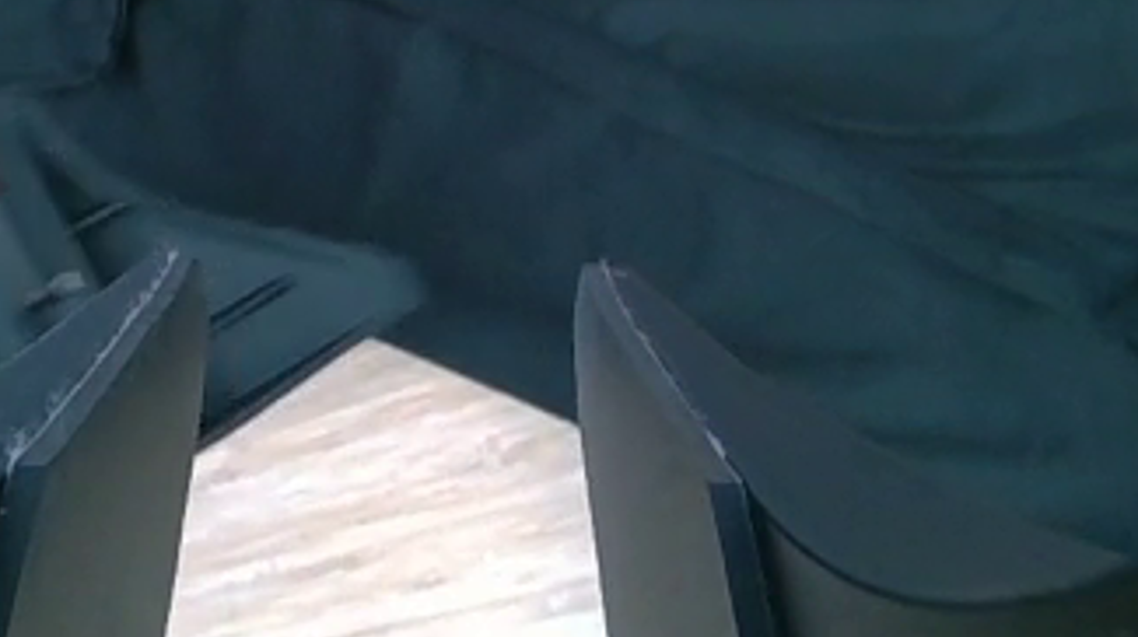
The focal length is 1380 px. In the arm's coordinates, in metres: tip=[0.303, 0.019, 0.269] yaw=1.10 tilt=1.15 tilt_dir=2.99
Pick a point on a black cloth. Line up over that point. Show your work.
Black cloth: at (982, 99)
Going straight down, the gripper lands at: (945, 331)
Offset right in the image ≈ 0.013 m
Offset up in the image ≈ 0.059 m
Image right, in the arm's axes = (cos(yaw), sin(yaw)) = (cos(1.10), sin(1.10)) = (0.454, 0.891)
Image up, in the arm's axes = (-sin(yaw), cos(yaw)) = (-0.891, 0.454)
Move = offset right × image right + offset up × image up = 0.013 × (0.454, 0.891) + 0.059 × (-0.891, 0.454) = (-0.047, 0.038) m
Goal = tip + move = (0.303, 0.019) + (-0.047, 0.038) = (0.256, 0.057) m
Distance to move = √((-0.047)² + 0.038²) = 0.060 m
Lined up to begin with (within 0.02 m)? 0.060 ≥ 0.02, so no
